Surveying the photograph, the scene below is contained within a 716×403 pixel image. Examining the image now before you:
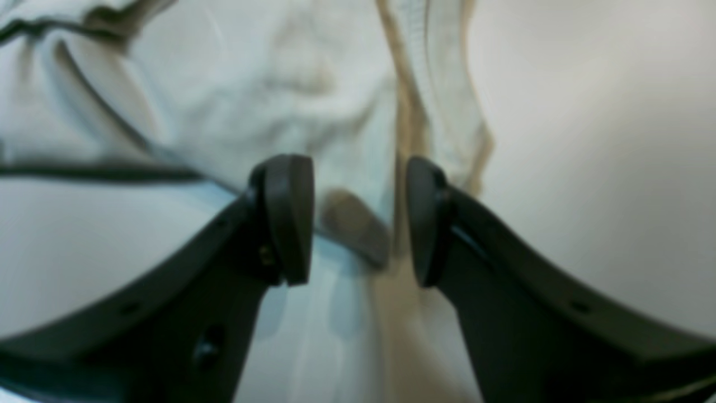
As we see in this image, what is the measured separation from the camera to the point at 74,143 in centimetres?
12.2

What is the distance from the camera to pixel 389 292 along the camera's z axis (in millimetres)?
146

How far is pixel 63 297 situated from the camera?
0.132 metres

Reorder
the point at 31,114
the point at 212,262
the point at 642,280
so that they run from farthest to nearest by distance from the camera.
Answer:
the point at 642,280 → the point at 31,114 → the point at 212,262

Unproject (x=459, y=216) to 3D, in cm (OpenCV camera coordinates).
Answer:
(2.7, 0.4, 8.4)

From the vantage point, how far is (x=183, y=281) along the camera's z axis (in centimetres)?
6.1

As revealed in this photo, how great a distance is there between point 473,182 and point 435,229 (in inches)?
3.16

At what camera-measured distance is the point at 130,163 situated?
12.5 cm

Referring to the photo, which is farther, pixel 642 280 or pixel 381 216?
pixel 642 280

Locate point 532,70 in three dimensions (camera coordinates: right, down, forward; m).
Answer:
(0.095, -0.072, 0.167)

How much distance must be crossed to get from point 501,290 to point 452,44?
0.427ft

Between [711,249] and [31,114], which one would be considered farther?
[711,249]

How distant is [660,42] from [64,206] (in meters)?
0.328

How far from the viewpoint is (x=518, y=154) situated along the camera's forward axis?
0.526 feet

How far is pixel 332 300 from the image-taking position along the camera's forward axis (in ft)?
0.470

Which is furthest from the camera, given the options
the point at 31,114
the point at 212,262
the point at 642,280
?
the point at 642,280

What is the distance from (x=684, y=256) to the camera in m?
0.165

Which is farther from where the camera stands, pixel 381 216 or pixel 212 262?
pixel 381 216

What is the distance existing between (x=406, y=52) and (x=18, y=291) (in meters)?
0.201

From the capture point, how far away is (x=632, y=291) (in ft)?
0.524

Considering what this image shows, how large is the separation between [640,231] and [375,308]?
0.149 meters

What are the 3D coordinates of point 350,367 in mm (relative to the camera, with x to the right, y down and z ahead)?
(-4, 76, 141)

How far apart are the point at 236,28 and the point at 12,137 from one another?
0.327 ft
